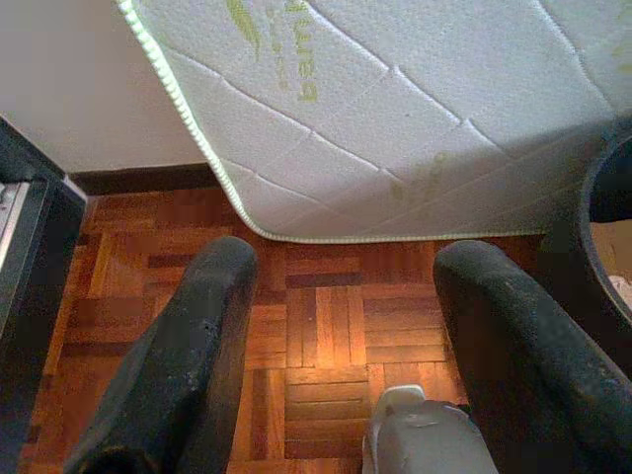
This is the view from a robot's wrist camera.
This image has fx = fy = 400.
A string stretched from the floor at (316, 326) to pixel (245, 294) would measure five hundred sixty-nine millimetres.
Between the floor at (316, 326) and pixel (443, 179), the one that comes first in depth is pixel (443, 179).
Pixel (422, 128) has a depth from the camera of four hundred twenty-five millimetres.
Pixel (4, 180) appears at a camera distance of six hundred seventy-five millimetres.
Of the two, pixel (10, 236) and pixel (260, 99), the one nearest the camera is pixel (260, 99).
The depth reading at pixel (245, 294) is ninety millimetres.
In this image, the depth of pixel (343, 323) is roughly six hundred forty-four millimetres.
